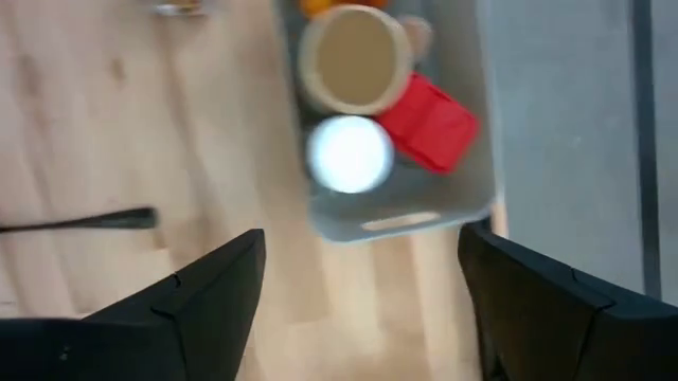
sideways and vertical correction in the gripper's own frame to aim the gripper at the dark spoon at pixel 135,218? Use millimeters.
185 millimeters to the left, then 72 millimeters down
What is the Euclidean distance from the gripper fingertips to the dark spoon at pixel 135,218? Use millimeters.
261 millimeters
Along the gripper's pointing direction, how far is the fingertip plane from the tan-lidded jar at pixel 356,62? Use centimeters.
11.0 centimeters
